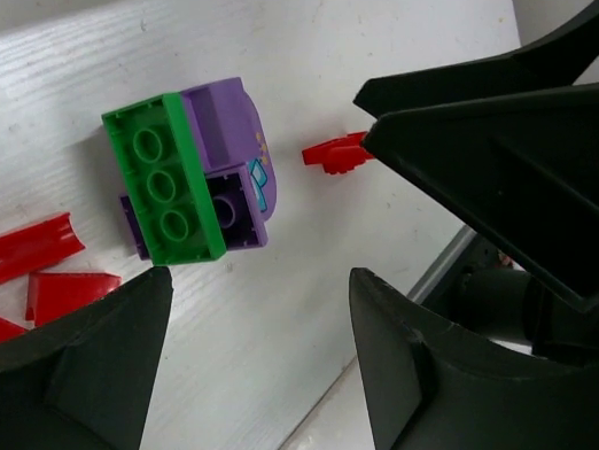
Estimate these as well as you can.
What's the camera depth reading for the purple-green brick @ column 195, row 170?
16.4cm
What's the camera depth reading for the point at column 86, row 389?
8.3cm
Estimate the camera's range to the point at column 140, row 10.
20.3cm
